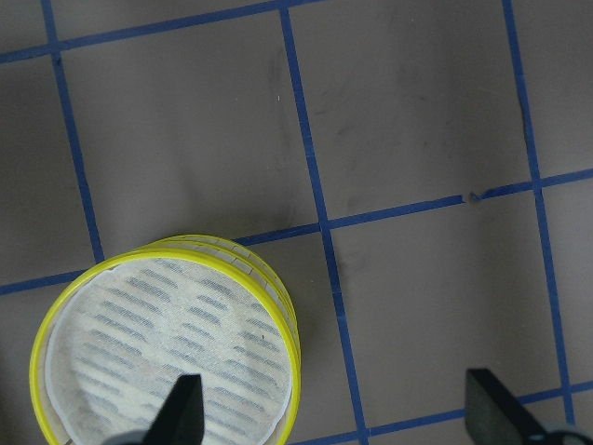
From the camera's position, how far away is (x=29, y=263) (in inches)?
18.39

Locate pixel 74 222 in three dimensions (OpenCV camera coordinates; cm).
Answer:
(-23.9, -0.1, 46.5)

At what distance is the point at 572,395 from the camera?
487 mm

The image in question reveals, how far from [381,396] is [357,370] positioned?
0.041 meters

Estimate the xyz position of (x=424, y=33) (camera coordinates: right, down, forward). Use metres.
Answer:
(0.136, -0.202, 0.456)

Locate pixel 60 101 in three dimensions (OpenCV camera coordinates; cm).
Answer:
(-25.0, -12.7, 45.6)

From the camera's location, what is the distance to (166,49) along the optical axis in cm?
45.3

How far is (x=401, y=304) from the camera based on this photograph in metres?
0.477

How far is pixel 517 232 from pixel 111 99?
1.518 feet

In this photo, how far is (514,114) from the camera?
46.4 centimetres

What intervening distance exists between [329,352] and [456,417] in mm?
165

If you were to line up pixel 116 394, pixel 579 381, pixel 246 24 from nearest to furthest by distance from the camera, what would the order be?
pixel 116 394
pixel 246 24
pixel 579 381

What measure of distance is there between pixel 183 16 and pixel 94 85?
11.9 cm

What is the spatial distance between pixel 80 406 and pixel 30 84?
329 mm

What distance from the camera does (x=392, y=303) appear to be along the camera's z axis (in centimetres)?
47.6

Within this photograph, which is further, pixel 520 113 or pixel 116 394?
pixel 520 113

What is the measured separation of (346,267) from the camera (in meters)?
0.473

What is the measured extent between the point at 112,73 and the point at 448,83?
35.8 centimetres

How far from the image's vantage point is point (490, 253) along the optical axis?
474 millimetres

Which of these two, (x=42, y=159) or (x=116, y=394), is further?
(x=42, y=159)

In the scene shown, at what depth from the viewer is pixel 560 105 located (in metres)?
0.464

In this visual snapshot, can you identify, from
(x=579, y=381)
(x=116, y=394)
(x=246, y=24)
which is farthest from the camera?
(x=579, y=381)

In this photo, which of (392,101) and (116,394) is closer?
(116,394)
